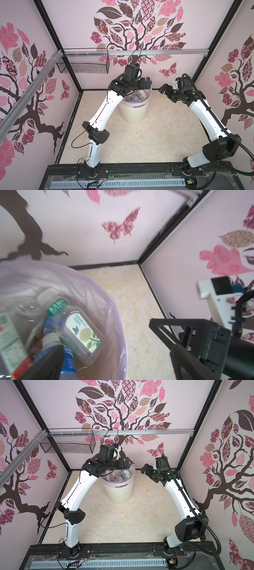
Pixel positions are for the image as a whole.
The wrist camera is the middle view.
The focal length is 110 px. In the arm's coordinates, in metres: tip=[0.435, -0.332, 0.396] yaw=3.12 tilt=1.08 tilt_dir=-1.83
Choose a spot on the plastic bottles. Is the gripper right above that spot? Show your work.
Plastic bottles: at (82, 331)
Where the gripper would land: (82, 358)
Offset right in the picture ≈ -0.010 m
Offset up in the picture ≈ 0.042 m
Picture right, in the arm's axes = (cos(yaw), sin(yaw)) = (cos(3.12), sin(3.12)) = (-1.000, 0.022)
Picture up, in the arm's axes = (-sin(yaw), cos(yaw)) = (-0.022, -1.000)
Move = offset right * picture right + offset up * picture up = -0.010 * (-1.000, 0.022) + 0.042 * (-0.022, -1.000) = (0.009, -0.042) m
Goal = tip + move = (0.435, -0.332) + (0.009, -0.042) = (0.444, -0.374) m
Distance to move = sqrt(0.009^2 + (-0.042)^2) = 0.043 m
Lined up (within 0.02 m)? 0.043 >= 0.02, so no
